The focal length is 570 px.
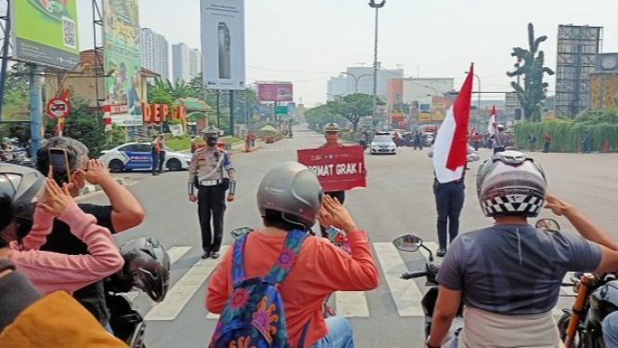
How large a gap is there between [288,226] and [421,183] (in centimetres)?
1603

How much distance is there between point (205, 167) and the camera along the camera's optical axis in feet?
25.9

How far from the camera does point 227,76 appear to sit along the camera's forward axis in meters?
48.1

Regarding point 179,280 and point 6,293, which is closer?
point 6,293

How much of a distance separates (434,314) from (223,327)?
924 millimetres

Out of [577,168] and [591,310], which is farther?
[577,168]

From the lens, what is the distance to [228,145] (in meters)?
42.3

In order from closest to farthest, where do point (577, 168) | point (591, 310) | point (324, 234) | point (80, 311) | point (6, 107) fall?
1. point (80, 311)
2. point (591, 310)
3. point (324, 234)
4. point (577, 168)
5. point (6, 107)

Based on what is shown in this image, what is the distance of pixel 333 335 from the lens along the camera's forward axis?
8.41 ft

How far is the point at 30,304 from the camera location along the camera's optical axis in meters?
1.24

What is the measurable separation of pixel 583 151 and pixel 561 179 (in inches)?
889

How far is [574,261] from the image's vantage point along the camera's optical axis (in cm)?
230

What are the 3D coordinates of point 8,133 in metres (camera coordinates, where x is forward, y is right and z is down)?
(25.03, -13.27, -1.79)

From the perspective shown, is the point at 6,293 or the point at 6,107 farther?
the point at 6,107

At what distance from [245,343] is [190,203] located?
39.0 feet

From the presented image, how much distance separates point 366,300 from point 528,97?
50.7 metres

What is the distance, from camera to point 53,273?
215 cm

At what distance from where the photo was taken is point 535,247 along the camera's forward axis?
2.24 m

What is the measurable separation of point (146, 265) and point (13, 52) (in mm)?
16101

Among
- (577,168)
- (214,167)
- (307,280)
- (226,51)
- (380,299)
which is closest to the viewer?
(307,280)

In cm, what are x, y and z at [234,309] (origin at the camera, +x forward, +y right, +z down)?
(214, -28, 51)

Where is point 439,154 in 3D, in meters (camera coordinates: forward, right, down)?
(5.89, 1.35, -0.20)

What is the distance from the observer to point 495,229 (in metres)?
2.28
